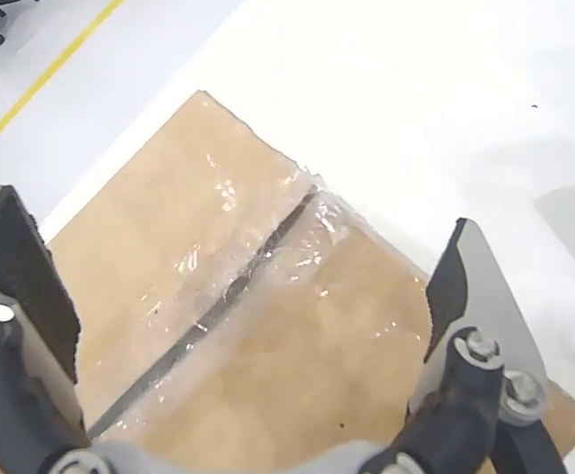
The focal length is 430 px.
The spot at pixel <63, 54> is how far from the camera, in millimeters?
1895 millimeters.
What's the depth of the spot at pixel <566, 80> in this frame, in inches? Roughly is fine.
14 inches.
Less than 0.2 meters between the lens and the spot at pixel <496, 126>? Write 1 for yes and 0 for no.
0
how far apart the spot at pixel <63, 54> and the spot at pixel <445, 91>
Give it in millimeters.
2100 millimeters.
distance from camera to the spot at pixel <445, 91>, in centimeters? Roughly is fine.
38 centimeters.
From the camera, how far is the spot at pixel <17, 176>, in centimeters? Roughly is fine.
167 centimeters.
